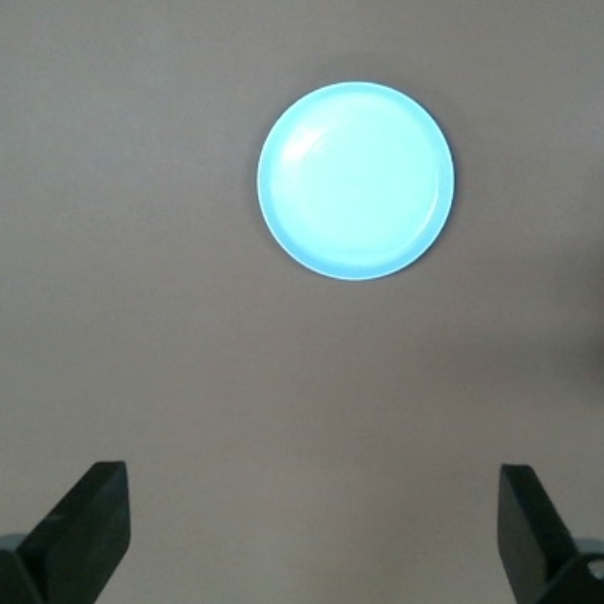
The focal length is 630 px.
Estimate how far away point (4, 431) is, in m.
0.661
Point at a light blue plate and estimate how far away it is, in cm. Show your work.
Location: (356, 182)
Opposite edges: (356, 83), (356, 280)
Apparent size = 280 - 83 = 197 px
Real size ≈ 18.5 cm
Distance = focal length * real size / apparent size = 630 * 18.5 / 197 = 59.2 cm
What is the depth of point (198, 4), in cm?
59.8
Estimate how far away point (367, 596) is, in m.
0.664
